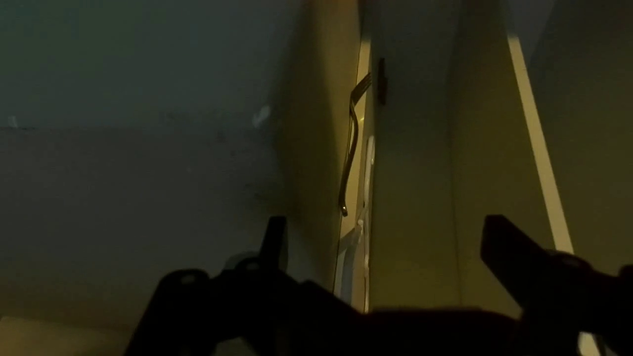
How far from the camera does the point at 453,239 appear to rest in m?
0.722

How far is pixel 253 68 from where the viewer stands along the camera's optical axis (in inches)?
5.73

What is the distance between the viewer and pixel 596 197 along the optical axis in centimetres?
57.0

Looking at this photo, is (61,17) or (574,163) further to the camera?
(574,163)

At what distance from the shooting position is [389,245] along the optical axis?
29.05 inches

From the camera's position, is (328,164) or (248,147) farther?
(328,164)

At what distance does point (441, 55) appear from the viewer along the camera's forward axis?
87.3 centimetres

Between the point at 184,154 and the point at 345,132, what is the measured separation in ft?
0.744

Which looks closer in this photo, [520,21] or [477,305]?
[477,305]

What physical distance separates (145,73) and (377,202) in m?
0.685

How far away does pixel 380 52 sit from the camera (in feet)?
2.836

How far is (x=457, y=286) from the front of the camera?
67.2 centimetres

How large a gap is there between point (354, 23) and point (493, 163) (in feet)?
0.875

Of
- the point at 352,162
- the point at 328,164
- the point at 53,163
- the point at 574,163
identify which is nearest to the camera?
the point at 53,163

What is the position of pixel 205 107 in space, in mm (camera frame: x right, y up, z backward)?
(-42, 27, -137)

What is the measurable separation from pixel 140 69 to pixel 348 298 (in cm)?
24.7

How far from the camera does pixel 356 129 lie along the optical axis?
371 millimetres

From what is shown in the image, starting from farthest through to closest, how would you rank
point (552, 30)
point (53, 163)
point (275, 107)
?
point (552, 30), point (53, 163), point (275, 107)

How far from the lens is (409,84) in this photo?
3.164ft

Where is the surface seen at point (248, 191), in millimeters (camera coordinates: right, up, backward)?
(-32, -5, -165)

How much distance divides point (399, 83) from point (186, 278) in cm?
93.9

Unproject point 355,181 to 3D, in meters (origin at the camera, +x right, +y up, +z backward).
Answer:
(0.037, -0.002, -0.363)

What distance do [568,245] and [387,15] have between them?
66.1cm
